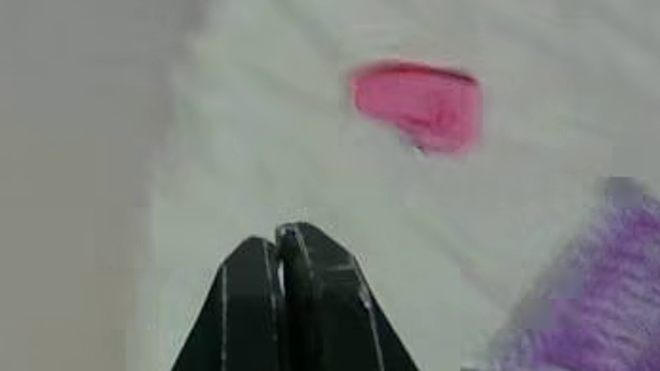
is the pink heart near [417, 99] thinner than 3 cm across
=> no
